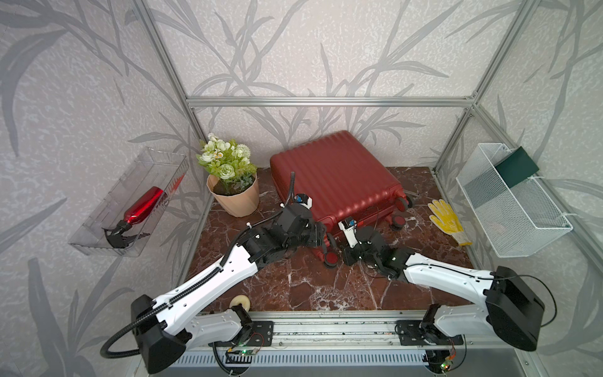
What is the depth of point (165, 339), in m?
0.379
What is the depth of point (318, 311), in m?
0.806
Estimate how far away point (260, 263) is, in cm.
48.7
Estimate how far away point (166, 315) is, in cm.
39.5
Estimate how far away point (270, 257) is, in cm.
49.3
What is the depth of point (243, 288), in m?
0.848
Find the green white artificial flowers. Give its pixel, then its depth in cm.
(236, 172), 86.2 cm
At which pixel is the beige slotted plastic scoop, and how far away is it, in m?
(409, 183), 1.178 m
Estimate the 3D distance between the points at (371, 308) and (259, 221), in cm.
53.5
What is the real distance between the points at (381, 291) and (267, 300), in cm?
41.3
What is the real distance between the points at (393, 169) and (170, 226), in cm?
106.5
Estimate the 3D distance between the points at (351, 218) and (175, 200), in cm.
71.1
